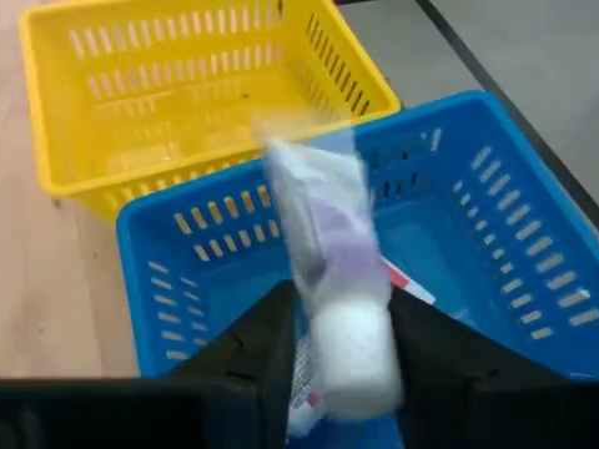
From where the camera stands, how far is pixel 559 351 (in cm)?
15.2

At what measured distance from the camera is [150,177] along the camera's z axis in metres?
0.158

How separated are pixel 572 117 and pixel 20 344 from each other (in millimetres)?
1906

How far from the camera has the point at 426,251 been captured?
0.645ft

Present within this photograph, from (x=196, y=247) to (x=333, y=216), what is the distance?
100 millimetres

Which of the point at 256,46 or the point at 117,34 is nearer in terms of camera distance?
the point at 117,34

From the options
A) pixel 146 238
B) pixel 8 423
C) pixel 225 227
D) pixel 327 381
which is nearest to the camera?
pixel 8 423

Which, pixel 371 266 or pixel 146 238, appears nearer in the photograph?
pixel 371 266

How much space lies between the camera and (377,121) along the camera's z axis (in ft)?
0.556

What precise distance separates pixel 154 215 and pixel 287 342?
0.092 meters

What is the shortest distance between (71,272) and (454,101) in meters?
0.187

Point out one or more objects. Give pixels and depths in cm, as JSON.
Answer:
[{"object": "blue bin", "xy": [491, 251], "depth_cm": 17.9}]

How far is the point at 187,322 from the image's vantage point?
161 mm

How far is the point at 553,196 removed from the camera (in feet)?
0.471

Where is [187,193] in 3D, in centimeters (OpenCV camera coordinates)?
(-4.2, -1.1, 15.0)

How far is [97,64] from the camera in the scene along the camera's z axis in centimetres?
21.8

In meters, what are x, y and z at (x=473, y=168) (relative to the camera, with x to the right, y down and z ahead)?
(0.075, -0.024, 0.176)

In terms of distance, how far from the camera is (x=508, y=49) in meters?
1.770
